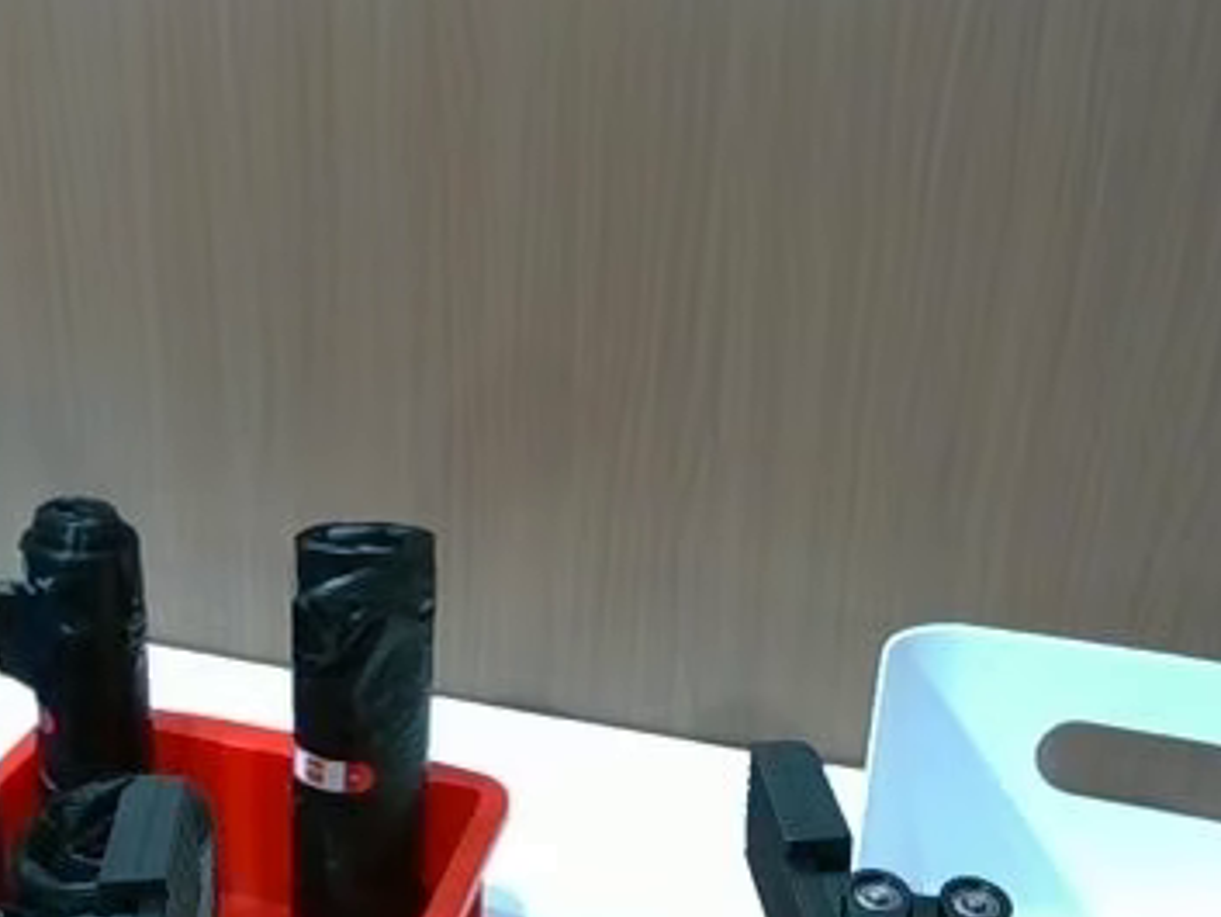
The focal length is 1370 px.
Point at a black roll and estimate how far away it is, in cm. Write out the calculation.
Pixel: (364, 600)
Edge pixels: (295, 769), (423, 769)
Apparent size = 423 − 295 = 128 px
Real size ≈ 4.1 cm
Distance = focal length × real size ÷ apparent size = 1370 × 4.1 ÷ 128 = 43.9 cm
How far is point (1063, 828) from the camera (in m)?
0.484
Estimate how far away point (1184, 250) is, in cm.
49.5
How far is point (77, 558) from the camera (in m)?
0.444
